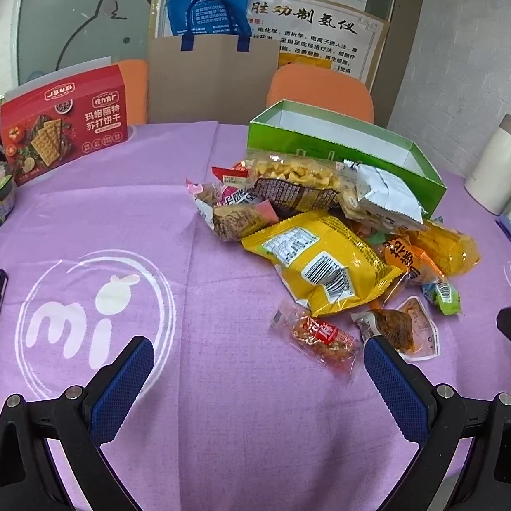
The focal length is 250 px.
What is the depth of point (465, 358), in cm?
17.1
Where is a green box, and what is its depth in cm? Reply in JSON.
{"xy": [300, 124], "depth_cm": 44.4}
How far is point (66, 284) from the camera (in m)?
0.17
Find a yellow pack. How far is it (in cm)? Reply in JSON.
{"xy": [330, 271], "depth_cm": 17.3}
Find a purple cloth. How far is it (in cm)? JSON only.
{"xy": [241, 422], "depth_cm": 13.2}
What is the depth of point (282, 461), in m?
0.12
